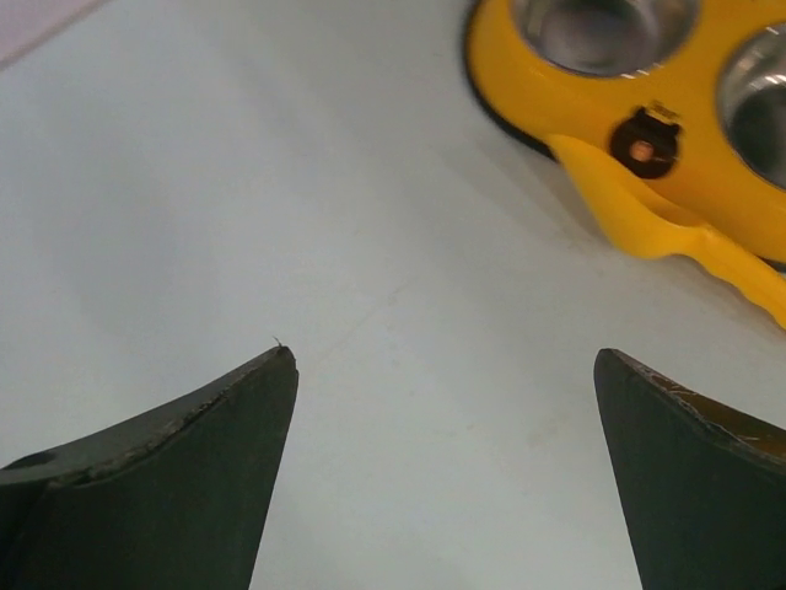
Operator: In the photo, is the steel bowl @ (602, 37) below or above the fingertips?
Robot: above
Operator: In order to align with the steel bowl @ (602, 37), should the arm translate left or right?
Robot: right
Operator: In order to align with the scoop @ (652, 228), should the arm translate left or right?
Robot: right
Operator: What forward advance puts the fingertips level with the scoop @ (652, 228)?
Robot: ~16.7 centimetres
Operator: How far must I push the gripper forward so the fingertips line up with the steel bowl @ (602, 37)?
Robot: ~35.4 centimetres
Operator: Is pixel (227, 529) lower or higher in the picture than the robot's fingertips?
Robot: lower
